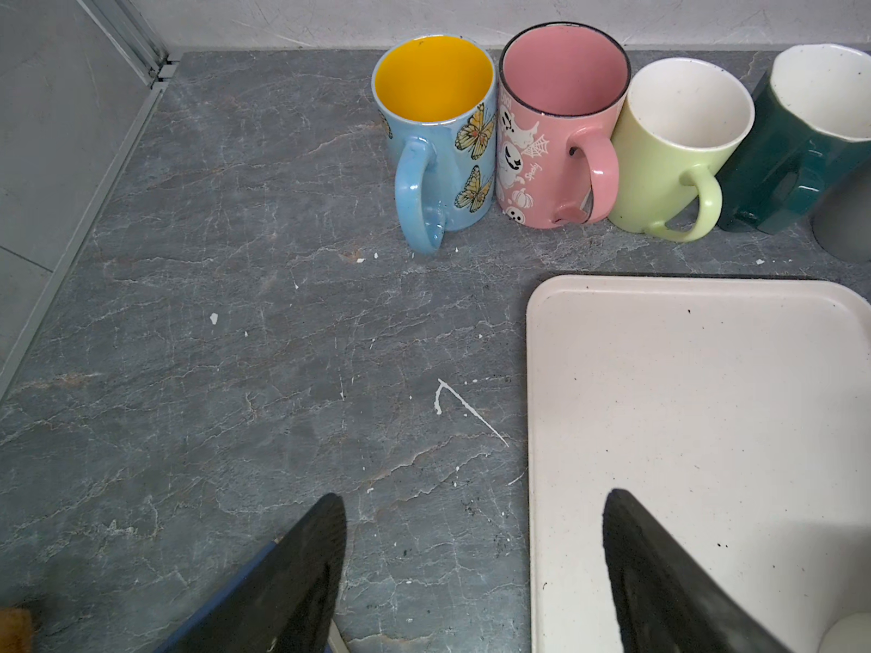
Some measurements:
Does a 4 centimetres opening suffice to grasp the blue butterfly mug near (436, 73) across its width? no
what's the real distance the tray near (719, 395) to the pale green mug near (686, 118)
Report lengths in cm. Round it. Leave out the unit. 20
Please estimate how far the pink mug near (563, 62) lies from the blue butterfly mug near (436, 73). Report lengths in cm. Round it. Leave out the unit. 10
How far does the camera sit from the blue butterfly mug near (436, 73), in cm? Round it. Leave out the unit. 28
